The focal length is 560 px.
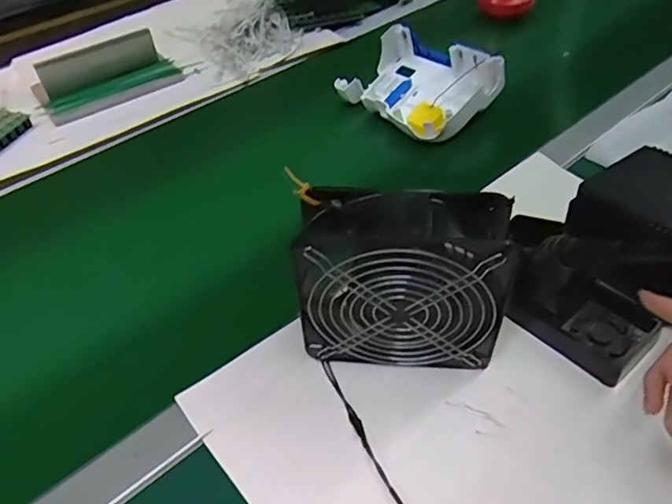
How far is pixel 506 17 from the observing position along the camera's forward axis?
90.1cm

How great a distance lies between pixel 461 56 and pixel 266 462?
0.548 metres

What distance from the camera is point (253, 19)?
89.5cm

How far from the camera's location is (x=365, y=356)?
45.1 centimetres

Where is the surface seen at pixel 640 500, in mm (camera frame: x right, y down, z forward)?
(211, 172, 385)

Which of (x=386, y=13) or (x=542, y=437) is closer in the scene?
(x=542, y=437)

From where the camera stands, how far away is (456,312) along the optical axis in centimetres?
40.2

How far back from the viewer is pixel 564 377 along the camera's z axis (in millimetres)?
450

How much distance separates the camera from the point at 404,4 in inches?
38.61

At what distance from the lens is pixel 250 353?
47.0 centimetres

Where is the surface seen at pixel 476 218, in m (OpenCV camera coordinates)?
(0.096, -0.023, 0.382)

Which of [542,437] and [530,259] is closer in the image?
[542,437]

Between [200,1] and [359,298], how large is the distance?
0.806 meters

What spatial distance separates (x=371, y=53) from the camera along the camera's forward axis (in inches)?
30.76

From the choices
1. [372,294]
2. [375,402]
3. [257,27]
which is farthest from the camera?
[257,27]

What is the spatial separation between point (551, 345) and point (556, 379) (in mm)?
30

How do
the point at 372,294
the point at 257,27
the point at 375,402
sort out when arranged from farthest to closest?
the point at 257,27
the point at 375,402
the point at 372,294

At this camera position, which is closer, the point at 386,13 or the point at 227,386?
the point at 227,386

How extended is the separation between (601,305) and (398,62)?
0.469 m

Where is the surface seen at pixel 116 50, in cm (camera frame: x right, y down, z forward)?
(-32.4, -29.7, 82.1)

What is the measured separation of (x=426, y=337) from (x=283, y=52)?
24.24 inches

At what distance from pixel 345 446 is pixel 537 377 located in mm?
166

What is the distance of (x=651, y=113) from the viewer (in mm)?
595
